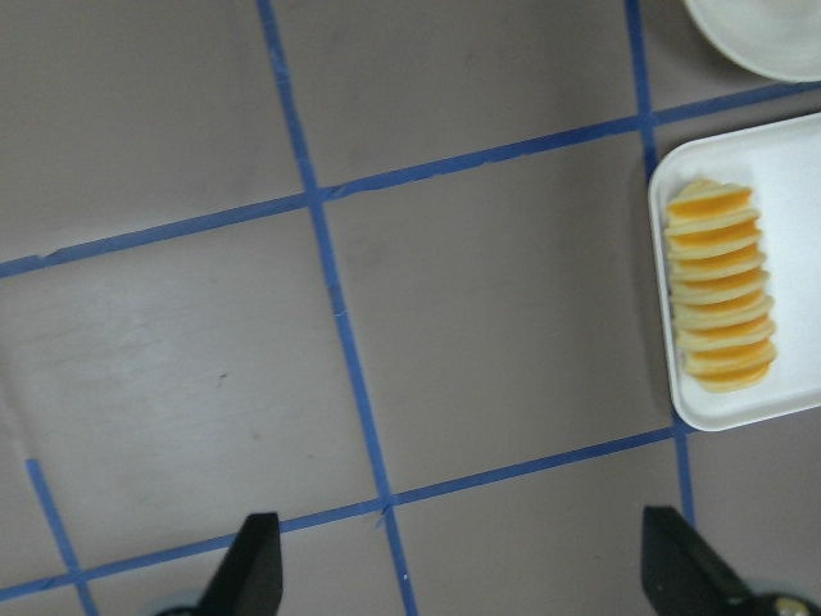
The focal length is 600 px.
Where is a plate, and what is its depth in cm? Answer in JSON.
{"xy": [774, 159], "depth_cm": 43.2}
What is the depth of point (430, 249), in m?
0.428
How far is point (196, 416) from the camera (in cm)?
44.2
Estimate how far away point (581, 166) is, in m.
0.424
